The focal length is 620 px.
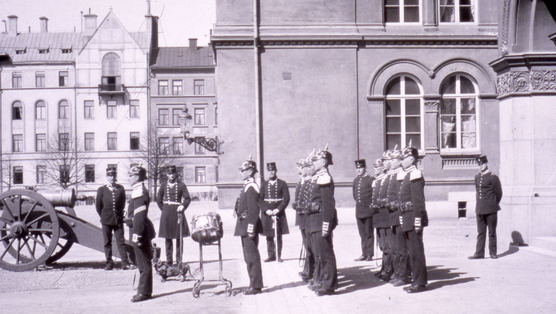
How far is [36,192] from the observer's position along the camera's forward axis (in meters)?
11.5

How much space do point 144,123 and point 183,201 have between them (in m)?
49.2

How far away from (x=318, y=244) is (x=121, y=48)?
52.6 m

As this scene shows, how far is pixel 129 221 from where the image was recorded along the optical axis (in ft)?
35.1

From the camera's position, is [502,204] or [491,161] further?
[491,161]

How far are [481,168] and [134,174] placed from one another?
683 centimetres

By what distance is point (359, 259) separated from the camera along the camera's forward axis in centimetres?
1196

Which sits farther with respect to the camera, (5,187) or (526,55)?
(5,187)

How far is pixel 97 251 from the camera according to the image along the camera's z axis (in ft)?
50.9

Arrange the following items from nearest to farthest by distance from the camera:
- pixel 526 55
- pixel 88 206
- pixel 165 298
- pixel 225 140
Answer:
1. pixel 165 298
2. pixel 526 55
3. pixel 225 140
4. pixel 88 206

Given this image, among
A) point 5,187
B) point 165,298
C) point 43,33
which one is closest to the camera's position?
point 165,298

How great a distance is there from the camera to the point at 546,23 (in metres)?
12.4

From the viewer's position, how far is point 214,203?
45.8 metres

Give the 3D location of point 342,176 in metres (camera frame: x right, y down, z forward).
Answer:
(2.10, 0.63, 20.08)

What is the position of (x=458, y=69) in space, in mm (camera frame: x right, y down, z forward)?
(5987, -2896, 20546)

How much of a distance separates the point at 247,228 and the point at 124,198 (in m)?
4.20

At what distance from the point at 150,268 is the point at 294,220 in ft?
38.1

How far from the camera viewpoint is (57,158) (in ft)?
176

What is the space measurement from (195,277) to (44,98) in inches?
2030

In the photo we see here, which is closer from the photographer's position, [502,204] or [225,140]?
[502,204]

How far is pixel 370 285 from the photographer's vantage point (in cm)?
924

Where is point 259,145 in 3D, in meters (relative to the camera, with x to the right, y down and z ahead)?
(-0.59, -0.36, 19.70)

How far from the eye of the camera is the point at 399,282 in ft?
29.9
